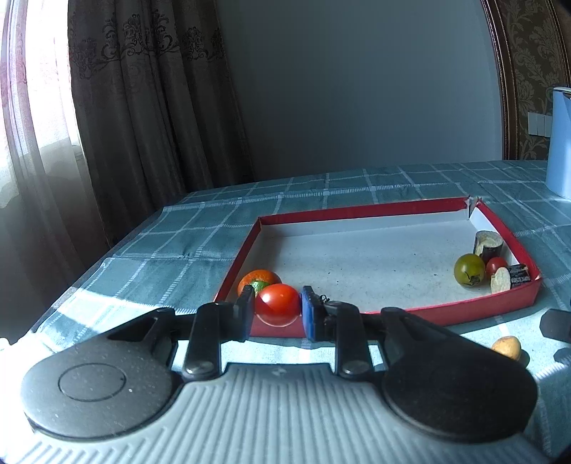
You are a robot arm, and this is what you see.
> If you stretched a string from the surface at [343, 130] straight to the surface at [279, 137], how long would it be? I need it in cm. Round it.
32 cm
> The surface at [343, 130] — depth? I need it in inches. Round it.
44 in
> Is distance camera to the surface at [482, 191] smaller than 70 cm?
Yep
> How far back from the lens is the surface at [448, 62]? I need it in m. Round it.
0.76 m
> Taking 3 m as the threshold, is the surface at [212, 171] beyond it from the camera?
Nope
